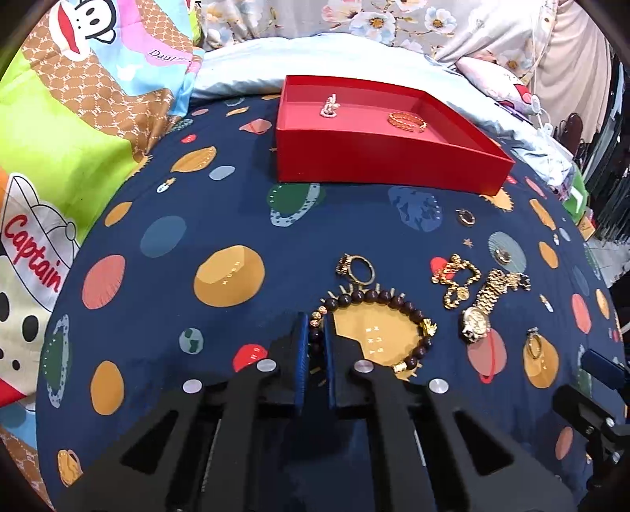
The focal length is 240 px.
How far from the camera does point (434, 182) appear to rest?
20.0 centimetres

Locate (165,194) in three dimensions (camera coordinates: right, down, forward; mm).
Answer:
(-136, -56, 185)

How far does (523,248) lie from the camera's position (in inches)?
6.85

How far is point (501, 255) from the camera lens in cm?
16.7

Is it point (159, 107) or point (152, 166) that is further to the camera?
point (159, 107)

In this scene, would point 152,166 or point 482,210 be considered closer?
point 482,210

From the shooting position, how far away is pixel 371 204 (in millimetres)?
186

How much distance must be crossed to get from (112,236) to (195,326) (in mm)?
126

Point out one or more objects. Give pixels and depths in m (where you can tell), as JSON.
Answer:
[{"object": "red tray", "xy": [378, 158], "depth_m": 0.177}, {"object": "cartoon-print blanket", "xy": [59, 158]}, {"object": "gold watch", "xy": [478, 315], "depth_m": 0.129}, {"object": "pale blue pillow", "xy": [244, 71], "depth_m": 0.357}, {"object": "dark bead bracelet", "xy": [374, 297]}, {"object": "gold bangle", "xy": [407, 120]}]

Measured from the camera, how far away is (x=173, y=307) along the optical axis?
12.4 cm

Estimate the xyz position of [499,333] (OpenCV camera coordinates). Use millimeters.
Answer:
(127, 54, 125)

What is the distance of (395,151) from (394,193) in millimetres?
37

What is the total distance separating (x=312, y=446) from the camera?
0.088 m

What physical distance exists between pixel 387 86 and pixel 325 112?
5.13 inches

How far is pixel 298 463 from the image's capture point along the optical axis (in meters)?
0.082

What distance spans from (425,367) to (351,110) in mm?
346

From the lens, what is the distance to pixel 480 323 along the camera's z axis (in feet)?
0.410

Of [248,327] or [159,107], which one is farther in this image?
[159,107]
